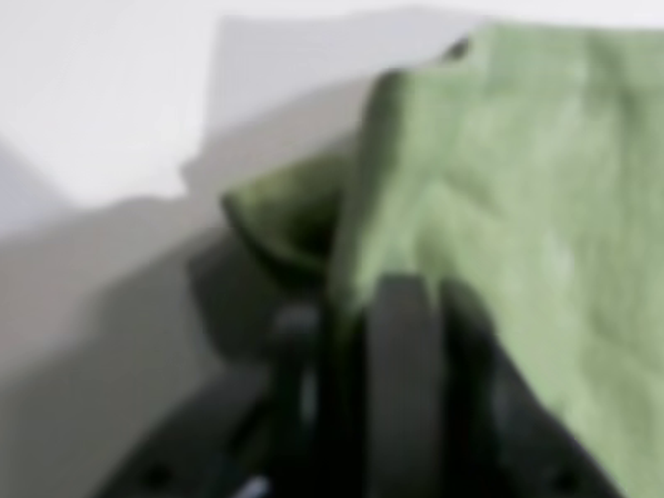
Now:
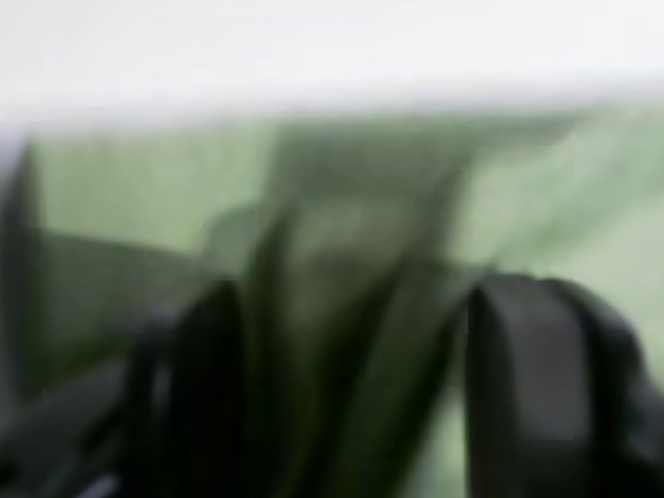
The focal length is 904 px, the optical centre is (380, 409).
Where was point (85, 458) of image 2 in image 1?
on the gripper
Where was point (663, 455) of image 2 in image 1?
on the gripper
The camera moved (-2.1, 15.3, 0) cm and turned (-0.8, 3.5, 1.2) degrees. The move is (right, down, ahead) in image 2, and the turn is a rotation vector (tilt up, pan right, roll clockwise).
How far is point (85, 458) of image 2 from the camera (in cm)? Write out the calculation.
Same point in image 1: it moves with the camera, so can't triangulate
Depth by eye: about 8.8 cm
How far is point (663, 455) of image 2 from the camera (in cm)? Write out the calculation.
Same point in image 1: it moves with the camera, so can't triangulate
Depth by eye: about 8.5 cm
